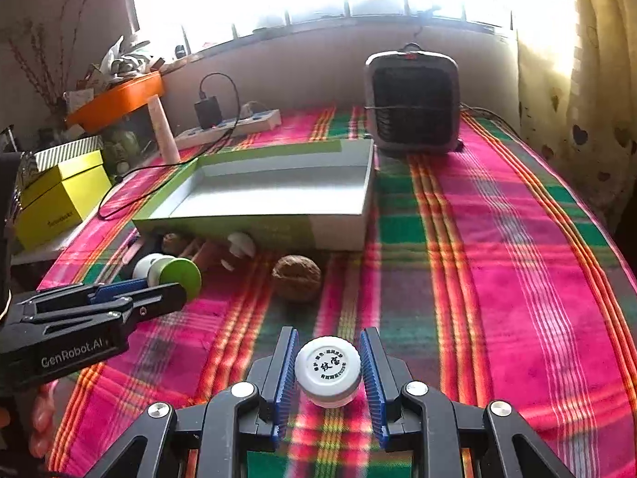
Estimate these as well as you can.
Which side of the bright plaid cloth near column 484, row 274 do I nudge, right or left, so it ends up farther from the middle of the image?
Left
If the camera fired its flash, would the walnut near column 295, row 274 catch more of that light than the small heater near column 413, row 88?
Yes
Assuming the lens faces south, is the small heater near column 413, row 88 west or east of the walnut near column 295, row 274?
West
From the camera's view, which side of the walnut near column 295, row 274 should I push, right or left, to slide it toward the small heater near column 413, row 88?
Left
